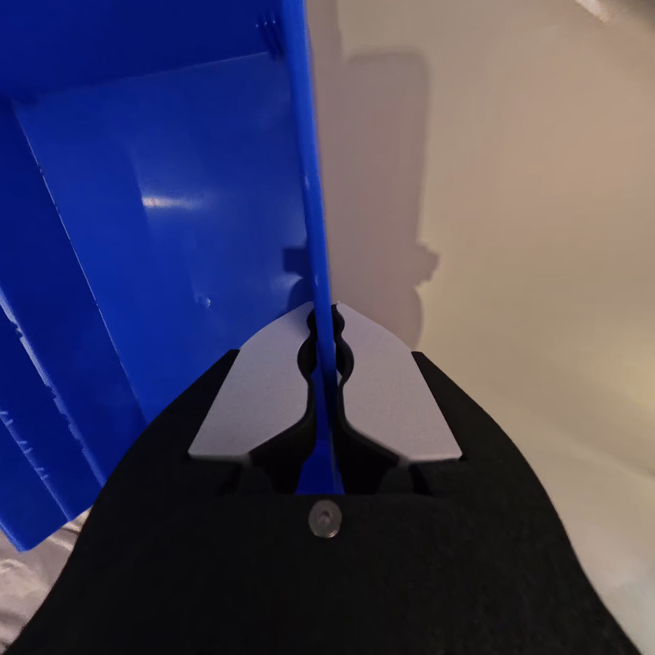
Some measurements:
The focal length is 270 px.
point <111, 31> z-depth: 12.4 centimetres
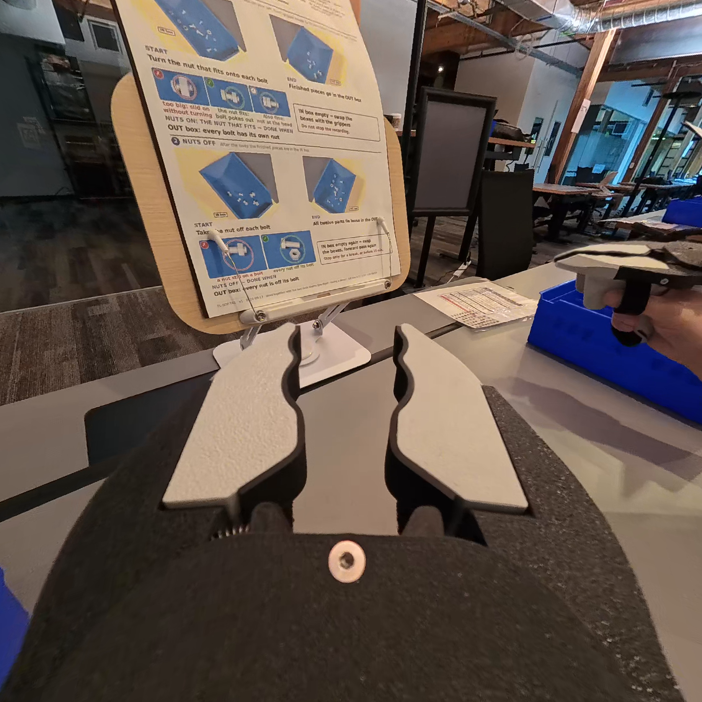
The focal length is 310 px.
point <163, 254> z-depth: 28.2 centimetres
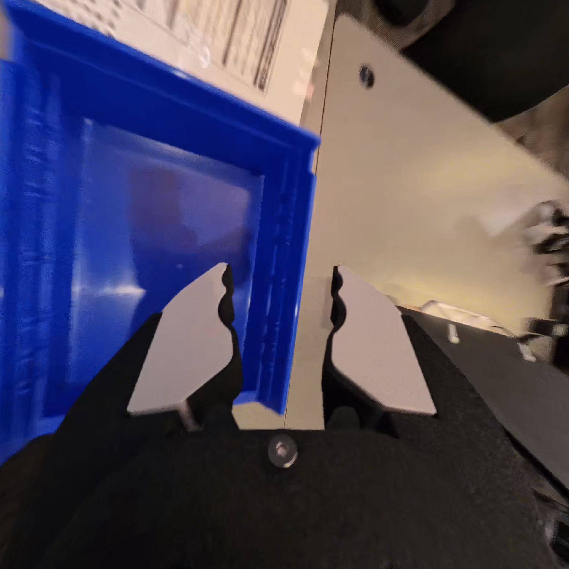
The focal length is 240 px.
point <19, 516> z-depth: 22.6 centimetres
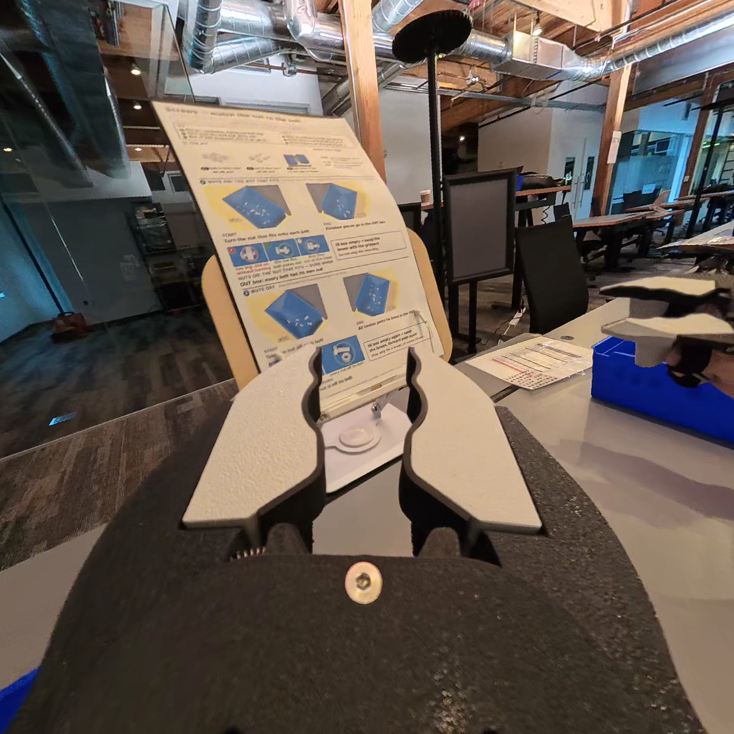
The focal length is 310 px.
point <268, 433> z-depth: 8.2 centimetres
